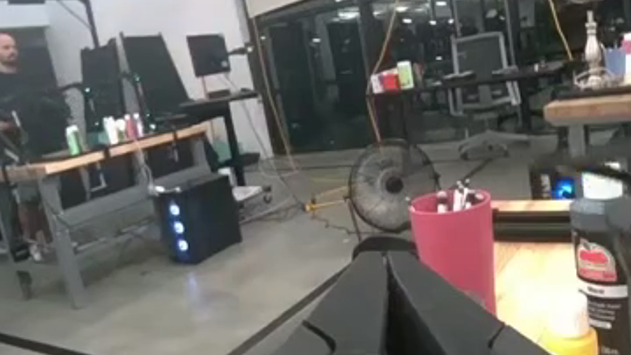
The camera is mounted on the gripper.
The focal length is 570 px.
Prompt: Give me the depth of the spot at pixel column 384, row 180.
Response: approximately 330.1 cm

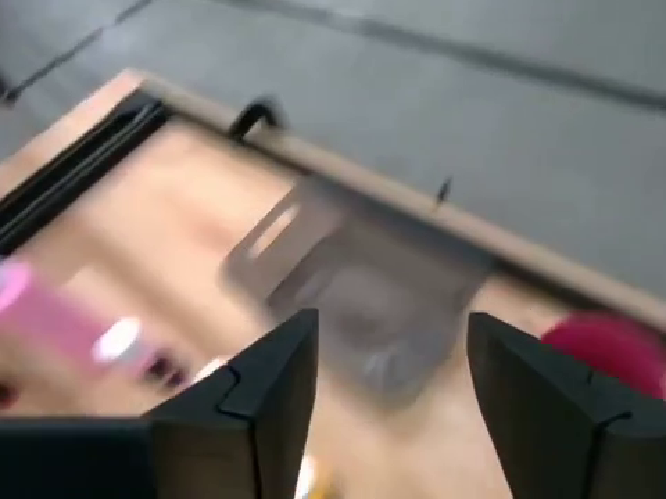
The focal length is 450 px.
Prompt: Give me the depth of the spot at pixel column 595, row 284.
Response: approximately 39.4 cm

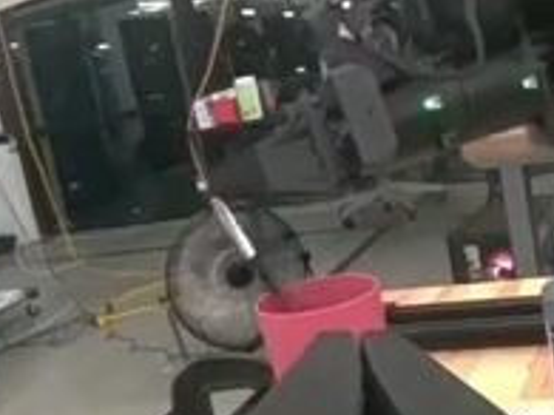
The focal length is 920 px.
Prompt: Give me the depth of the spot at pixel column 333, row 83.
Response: approximately 51.1 cm

